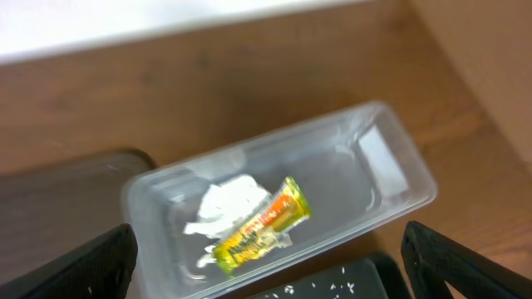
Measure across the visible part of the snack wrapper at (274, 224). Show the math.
True size: about 13.0 cm
Opposite edges: (226, 272), (304, 196)
Size in pixels = sqrt((304 - 226)^2 + (272 - 196)^2) = 109 px
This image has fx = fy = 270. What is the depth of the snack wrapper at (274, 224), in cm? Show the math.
Distance from the camera = focal length * true size / size in pixels = 270 * 13.0 / 109 = 32.2 cm
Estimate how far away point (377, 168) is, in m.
0.372
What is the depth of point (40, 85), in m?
0.415
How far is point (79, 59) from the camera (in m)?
0.437
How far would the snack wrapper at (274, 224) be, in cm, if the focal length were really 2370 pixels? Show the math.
Distance from the camera = focal length * true size / size in pixels = 2370 * 13.0 / 109 = 282.7 cm
